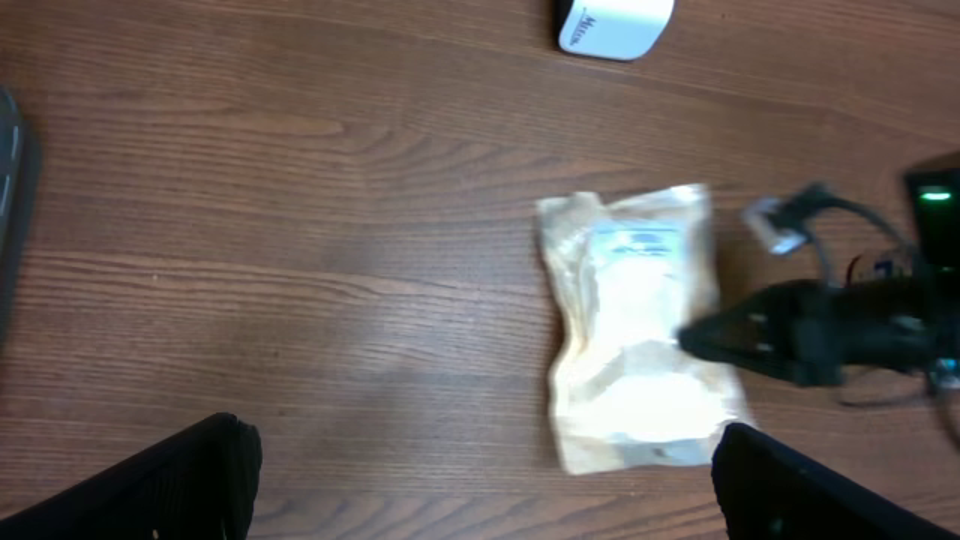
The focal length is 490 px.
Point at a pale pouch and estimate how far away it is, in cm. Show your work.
Pixel: (648, 402)
Opposite edges: (634, 197), (655, 464)
Apparent size = √((655 - 634)² + (464 - 197)²) = 268 px
Physical size ≈ 22.8 cm
Depth = focal length · physical size / apparent size = 490 · 22.8 / 268 = 41.7 cm
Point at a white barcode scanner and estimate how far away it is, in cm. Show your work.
Pixel: (611, 29)
Opposite edges: (558, 30), (662, 30)
Apparent size = 662 - 558 = 104 px
Physical size ≈ 9.0 cm
Depth = focal length · physical size / apparent size = 490 · 9.0 / 104 = 42.4 cm
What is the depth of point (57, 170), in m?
0.337
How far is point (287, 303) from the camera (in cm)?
35.8
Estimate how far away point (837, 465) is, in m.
0.446
